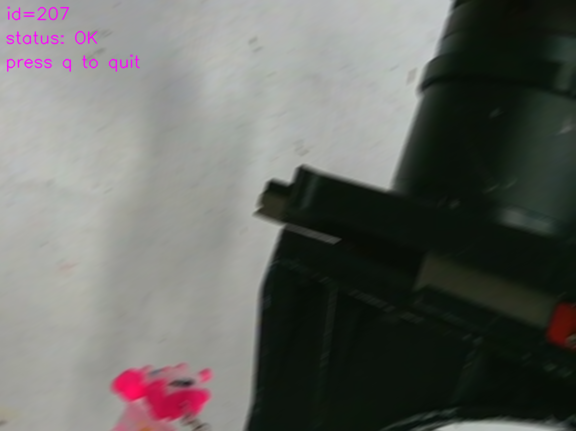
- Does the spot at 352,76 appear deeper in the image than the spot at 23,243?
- yes
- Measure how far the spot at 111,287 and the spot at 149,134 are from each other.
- Between the spot at 111,287 and the spot at 149,134, the distance is 82 mm.
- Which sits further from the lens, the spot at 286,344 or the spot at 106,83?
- Of the pair the spot at 106,83 and the spot at 286,344, the one farther out is the spot at 106,83.
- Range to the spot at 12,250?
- The image puts the spot at 12,250 at a depth of 259 mm.
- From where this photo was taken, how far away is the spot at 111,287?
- The camera depth at the spot at 111,287 is 275 mm.
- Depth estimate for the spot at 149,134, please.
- The camera depth at the spot at 149,134 is 279 mm.
